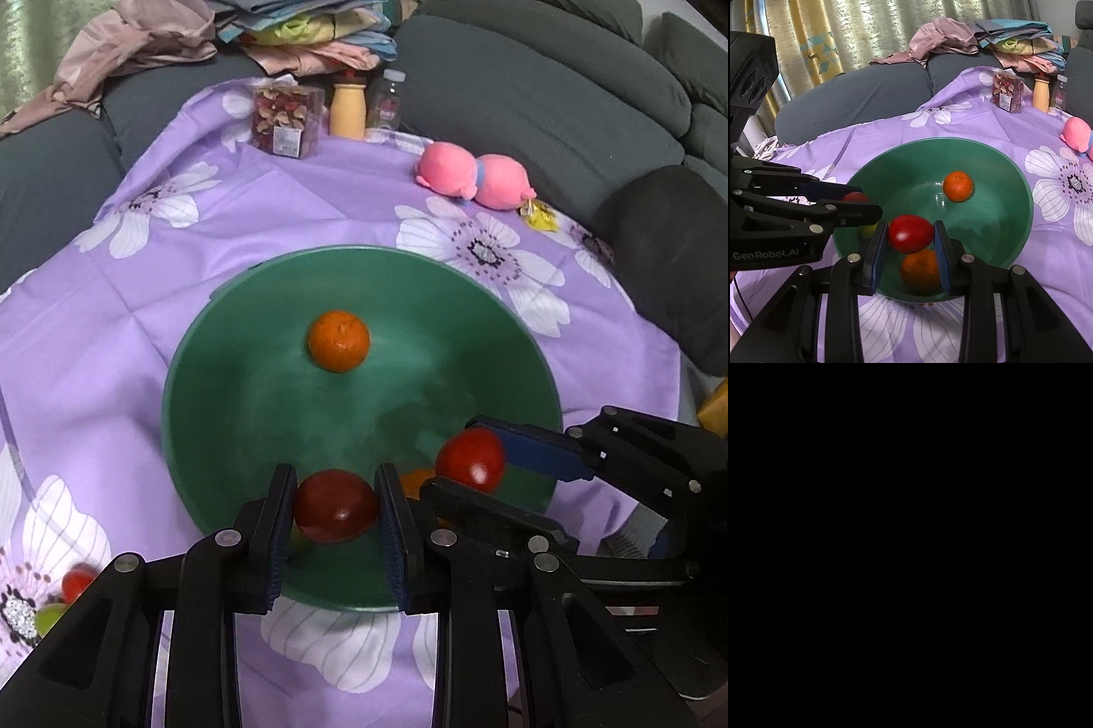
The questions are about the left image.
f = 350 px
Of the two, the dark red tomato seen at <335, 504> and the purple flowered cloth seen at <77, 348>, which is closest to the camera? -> The dark red tomato.
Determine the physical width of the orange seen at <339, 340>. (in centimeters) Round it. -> Roughly 4 centimeters.
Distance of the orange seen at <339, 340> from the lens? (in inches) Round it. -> Roughly 9 inches.
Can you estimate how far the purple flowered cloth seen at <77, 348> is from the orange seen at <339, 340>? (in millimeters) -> Roughly 235 millimeters.
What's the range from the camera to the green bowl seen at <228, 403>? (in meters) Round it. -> Roughly 0.21 meters.
